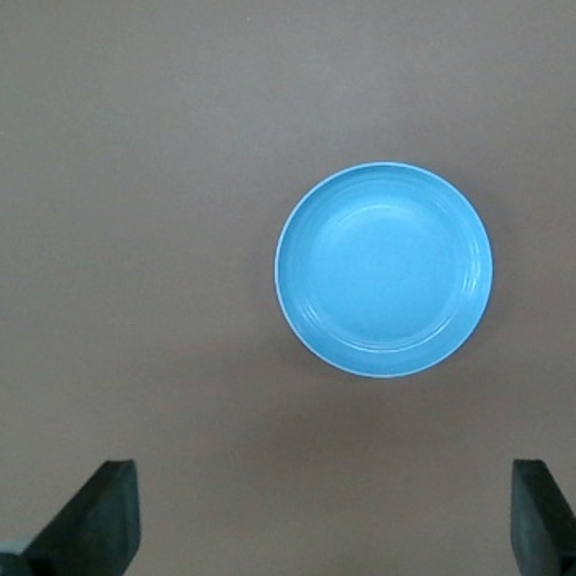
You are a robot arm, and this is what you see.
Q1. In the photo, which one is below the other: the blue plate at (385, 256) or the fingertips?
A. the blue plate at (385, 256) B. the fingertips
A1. B.

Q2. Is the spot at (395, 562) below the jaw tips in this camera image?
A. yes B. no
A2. A.

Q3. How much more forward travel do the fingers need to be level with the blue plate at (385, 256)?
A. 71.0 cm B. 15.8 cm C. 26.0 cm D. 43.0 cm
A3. D.

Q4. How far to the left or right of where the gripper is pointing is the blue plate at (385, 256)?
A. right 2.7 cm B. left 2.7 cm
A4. A.

